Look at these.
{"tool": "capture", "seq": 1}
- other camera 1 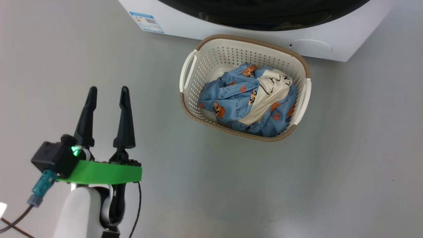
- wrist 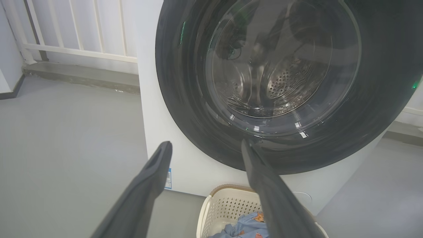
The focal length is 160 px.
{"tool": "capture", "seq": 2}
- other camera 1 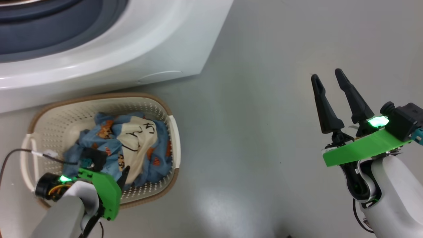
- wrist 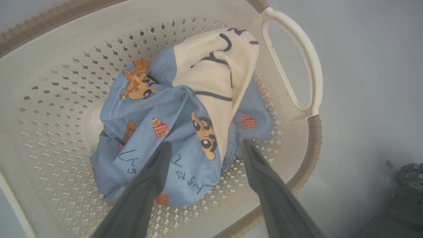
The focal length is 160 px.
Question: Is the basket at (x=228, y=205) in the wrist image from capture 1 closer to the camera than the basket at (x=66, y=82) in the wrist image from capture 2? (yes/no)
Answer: No.

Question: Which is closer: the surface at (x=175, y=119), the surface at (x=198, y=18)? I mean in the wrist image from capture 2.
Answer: The surface at (x=175, y=119).

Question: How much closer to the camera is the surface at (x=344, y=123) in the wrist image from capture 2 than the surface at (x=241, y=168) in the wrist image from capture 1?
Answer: 9.7 centimeters.

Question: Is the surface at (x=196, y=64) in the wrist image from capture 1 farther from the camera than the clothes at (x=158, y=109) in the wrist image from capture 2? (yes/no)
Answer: Yes.

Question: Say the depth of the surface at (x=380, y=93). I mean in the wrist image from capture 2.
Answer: Approximately 35.6 centimeters.

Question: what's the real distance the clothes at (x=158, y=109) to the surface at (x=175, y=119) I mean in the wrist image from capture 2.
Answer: Approximately 2.4 centimeters.

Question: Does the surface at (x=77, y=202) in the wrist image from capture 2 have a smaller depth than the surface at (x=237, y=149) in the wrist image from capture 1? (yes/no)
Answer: Yes.

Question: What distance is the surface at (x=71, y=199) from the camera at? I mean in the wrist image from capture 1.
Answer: Approximately 53.3 centimeters.

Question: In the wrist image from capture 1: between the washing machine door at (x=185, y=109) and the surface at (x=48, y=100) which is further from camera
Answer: The surface at (x=48, y=100).

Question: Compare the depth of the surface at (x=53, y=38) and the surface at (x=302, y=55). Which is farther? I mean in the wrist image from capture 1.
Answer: The surface at (x=53, y=38).

